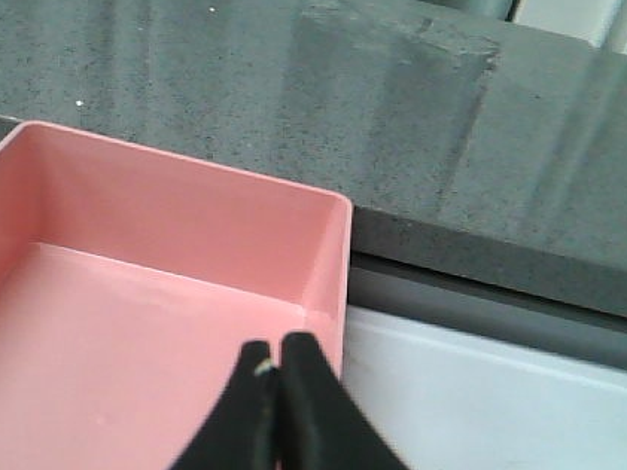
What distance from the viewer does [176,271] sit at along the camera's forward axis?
1.837 ft

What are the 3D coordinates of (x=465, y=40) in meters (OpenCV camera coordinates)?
(0.201, -0.258, 0.966)

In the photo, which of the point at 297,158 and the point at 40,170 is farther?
the point at 297,158

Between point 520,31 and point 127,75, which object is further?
point 520,31

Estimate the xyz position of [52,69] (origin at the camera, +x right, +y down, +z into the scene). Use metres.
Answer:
(-0.223, -0.142, 0.611)

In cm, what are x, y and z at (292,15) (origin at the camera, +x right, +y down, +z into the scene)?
(-2.6, -27.4, 89.6)

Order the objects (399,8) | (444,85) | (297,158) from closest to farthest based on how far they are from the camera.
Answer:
(297,158) < (444,85) < (399,8)

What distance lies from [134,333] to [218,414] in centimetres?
42.7

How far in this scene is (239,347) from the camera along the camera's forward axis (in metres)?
0.51

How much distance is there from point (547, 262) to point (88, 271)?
0.34 m

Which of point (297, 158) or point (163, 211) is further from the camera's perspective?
point (297, 158)

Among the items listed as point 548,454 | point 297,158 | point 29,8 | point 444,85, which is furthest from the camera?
point 444,85

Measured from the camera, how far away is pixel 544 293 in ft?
1.84

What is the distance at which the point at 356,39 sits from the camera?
0.87 m

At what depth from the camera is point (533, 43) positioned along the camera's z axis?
1028mm

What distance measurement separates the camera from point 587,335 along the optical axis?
58.6 centimetres

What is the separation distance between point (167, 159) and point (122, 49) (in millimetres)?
227

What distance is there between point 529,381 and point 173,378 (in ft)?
0.88

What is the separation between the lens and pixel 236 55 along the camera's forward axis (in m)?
0.74

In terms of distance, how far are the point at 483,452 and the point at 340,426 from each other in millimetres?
439

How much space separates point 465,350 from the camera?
1.895 ft

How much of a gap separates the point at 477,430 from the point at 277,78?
1.249ft

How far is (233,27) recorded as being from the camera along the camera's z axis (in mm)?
808
